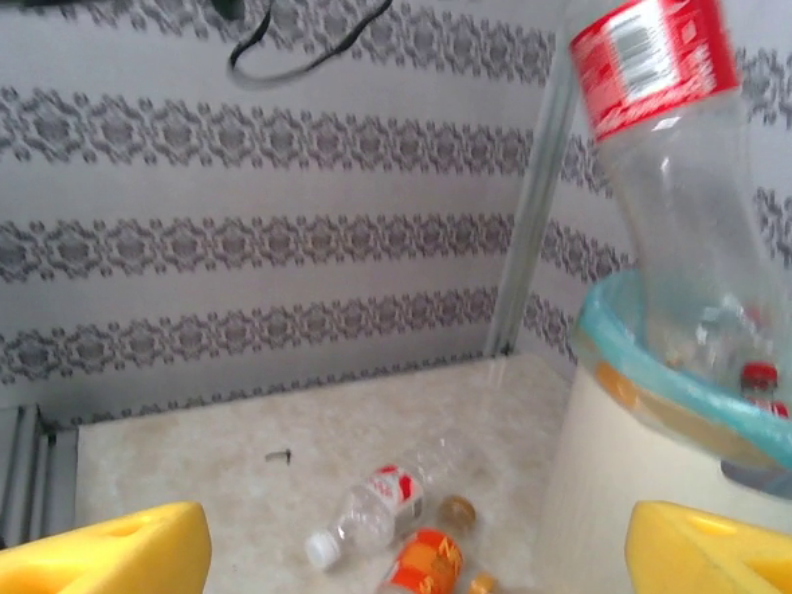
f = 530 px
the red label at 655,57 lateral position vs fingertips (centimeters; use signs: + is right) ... 10
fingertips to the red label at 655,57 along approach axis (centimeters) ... 17
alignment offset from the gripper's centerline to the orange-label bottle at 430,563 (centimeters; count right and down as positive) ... (1, 32)
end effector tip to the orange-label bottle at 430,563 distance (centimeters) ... 41
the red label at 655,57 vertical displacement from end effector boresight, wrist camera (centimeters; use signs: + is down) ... -8
